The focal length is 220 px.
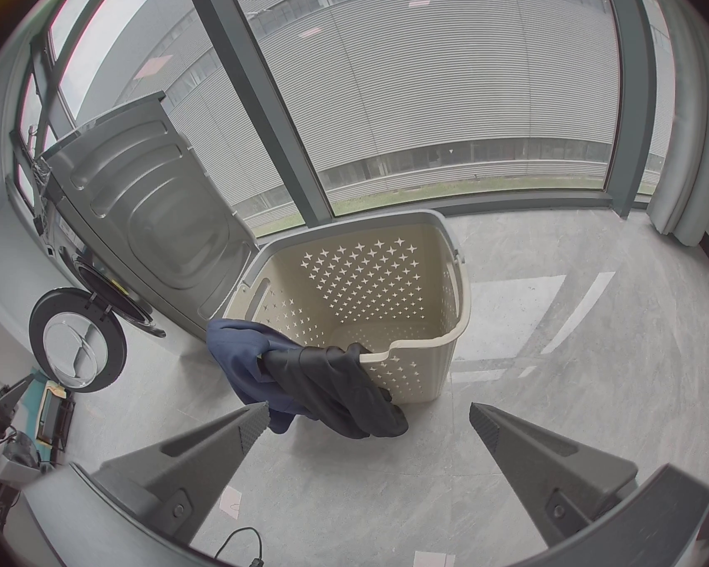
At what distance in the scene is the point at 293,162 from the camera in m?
0.773

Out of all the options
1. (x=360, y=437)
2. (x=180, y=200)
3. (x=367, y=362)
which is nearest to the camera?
(x=367, y=362)

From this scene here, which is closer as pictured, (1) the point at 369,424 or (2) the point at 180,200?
(1) the point at 369,424

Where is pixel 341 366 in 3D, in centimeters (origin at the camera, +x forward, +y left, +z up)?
(25.0, 1.6, -10.0)

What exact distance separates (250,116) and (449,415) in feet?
3.571

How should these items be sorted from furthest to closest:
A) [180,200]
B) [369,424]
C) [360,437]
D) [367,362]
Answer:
[180,200] → [360,437] → [369,424] → [367,362]

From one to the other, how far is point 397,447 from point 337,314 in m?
0.384

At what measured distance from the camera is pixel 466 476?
12.28 inches

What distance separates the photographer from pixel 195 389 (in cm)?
70.4

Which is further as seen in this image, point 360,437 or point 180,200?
point 180,200

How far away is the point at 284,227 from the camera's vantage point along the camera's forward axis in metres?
1.178

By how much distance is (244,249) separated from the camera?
2.234ft

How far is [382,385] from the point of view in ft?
1.011

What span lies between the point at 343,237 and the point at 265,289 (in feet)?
0.651

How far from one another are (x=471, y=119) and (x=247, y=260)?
0.977m

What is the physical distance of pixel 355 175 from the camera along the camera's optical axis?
0.912 meters

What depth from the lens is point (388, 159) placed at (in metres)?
0.837

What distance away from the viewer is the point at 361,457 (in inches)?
16.12

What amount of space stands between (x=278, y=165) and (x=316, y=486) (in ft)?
3.376

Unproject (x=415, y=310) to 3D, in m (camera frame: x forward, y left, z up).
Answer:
(0.549, -0.159, -0.069)

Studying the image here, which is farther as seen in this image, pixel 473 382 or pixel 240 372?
pixel 473 382

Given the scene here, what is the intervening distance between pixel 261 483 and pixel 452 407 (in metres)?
0.541

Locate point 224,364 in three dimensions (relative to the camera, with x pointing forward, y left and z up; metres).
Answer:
(0.268, 0.186, -0.113)
